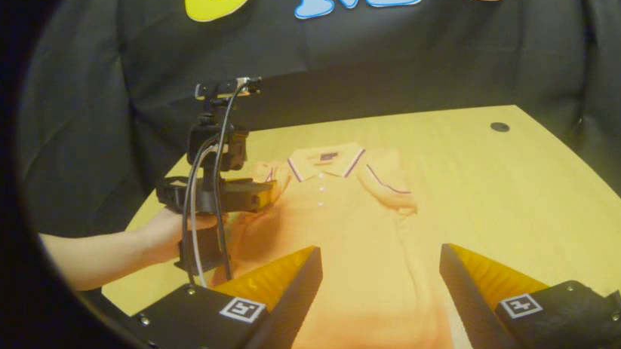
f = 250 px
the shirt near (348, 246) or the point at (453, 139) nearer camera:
the shirt near (348, 246)
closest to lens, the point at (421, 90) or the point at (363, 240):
the point at (363, 240)
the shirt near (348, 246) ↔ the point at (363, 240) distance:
2.5 cm
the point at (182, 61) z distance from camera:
69.5 cm
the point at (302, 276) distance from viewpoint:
12.1 cm
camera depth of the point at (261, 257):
37.4 cm
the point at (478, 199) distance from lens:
33.9 cm
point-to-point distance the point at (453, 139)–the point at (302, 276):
53.4 cm
